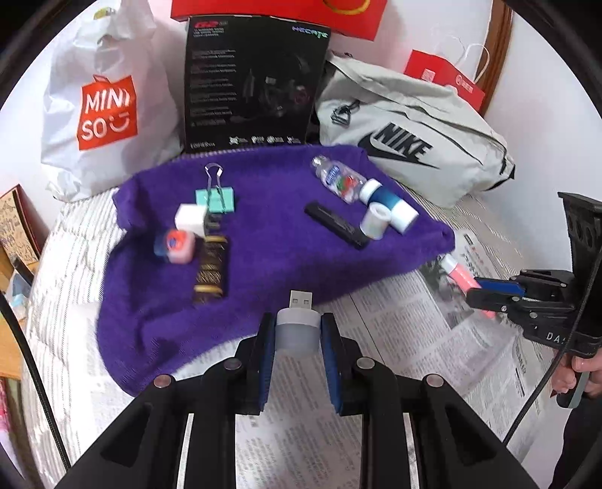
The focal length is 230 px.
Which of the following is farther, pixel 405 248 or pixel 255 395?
pixel 405 248

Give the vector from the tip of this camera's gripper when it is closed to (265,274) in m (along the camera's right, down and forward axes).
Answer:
(-0.029, -0.023, 0.072)

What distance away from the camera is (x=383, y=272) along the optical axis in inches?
8.52

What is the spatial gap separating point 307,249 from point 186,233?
4.66 inches

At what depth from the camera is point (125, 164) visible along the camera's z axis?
225 mm

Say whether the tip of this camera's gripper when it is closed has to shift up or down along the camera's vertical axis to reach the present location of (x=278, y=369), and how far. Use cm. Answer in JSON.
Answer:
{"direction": "down", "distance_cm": 4.6}

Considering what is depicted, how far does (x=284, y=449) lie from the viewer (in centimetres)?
11.9

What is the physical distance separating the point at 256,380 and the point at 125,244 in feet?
0.528

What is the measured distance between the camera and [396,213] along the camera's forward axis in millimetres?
255

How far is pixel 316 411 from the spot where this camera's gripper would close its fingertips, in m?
0.076

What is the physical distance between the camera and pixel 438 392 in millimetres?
56

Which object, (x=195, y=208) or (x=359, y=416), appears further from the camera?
(x=195, y=208)

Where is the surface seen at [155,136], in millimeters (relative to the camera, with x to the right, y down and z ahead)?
(-196, -171, 238)

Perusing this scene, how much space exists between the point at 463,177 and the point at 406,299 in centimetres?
25.6

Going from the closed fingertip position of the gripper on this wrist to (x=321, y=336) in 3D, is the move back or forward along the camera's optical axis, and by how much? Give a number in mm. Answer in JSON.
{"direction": "back", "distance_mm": 20}

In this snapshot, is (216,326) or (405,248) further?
(405,248)

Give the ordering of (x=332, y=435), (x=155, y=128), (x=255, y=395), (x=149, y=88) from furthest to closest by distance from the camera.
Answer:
(x=155, y=128) → (x=149, y=88) → (x=332, y=435) → (x=255, y=395)

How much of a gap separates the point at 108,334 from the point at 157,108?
0.891 feet

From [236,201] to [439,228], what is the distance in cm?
24.6

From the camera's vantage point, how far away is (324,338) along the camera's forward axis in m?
0.102

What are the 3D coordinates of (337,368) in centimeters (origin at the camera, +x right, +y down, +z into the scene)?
(1.4, 3.8, 7.6)

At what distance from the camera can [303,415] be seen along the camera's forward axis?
0.139 metres

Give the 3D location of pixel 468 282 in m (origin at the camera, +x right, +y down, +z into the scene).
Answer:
(0.152, 0.019, 0.164)

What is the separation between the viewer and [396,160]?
1.095 feet

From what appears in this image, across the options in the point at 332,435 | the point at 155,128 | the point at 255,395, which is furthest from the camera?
the point at 155,128

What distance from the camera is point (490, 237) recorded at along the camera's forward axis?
0.345 meters

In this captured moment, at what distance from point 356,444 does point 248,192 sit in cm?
28.0
